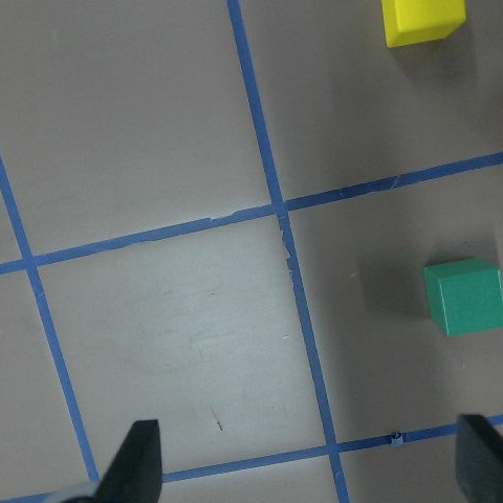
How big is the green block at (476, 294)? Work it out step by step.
Physical size ≈ 5.9 cm
Endpoints: (429, 303), (502, 290)
Size in pixels = √((502 - 429)² + (303 - 290)²) = 74 px
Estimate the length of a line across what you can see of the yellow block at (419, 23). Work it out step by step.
Physical size ≈ 5.6 cm
Endpoints: (385, 23), (462, 23)
Size in pixels = 462 - 385 = 77 px
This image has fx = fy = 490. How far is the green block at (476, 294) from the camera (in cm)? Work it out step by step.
Distance = focal length × physical size / size in pixels = 490 × 5.9 / 74 = 39.1 cm
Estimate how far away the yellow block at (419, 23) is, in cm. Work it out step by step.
Distance = focal length × physical size / size in pixels = 490 × 5.6 / 77 = 35.6 cm
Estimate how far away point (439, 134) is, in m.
0.41
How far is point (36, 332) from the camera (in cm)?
46.3
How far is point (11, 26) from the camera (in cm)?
41.6
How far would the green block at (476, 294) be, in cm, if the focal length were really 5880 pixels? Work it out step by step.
Distance = focal length × physical size / size in pixels = 5880 × 5.9 / 74 = 468.8 cm
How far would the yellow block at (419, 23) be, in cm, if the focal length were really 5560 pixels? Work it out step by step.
Distance = focal length × physical size / size in pixels = 5560 × 5.6 / 77 = 404.4 cm
